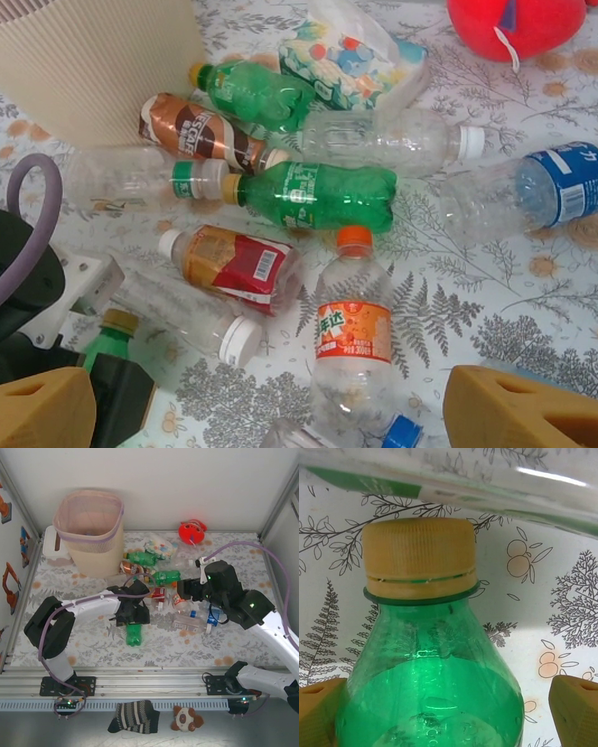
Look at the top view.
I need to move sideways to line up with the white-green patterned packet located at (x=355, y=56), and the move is 0.089 m to the right.
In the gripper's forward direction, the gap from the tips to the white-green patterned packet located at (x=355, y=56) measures 0.403 m.
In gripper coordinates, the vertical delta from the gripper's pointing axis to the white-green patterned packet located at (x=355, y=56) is 0.032 m up.
